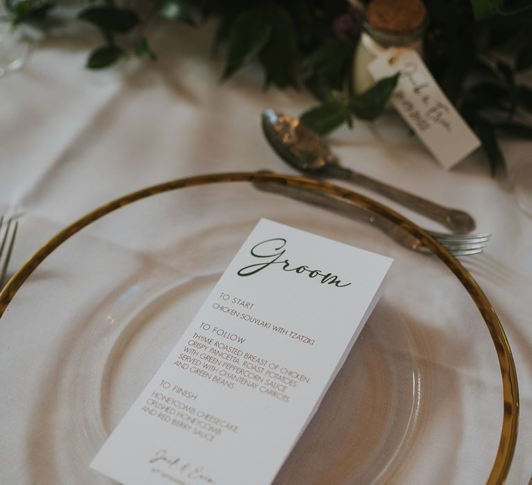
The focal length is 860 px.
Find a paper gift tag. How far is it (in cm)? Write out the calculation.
Position in the image: (426, 106)
Edge pixels: (386, 50), (463, 157)
Apparent span = √((463 - 386)² + (157 - 50)²) = 132 px
Actual span ≈ 9.9 cm
Depth = focal length · actual span / apparent span = 860 · 9.9 / 132 = 64.5 cm
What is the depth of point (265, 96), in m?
0.71
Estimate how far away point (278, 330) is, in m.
0.51
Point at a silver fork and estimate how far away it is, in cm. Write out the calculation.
Position in the image: (382, 222)
Edge pixels: (253, 184), (482, 251)
Apparent span = √((482 - 253)² + (251 - 184)²) = 239 px
Actual span ≈ 16.0 cm
Depth = focal length · actual span / apparent span = 860 · 16.0 / 239 = 57.6 cm
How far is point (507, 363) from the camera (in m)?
0.50
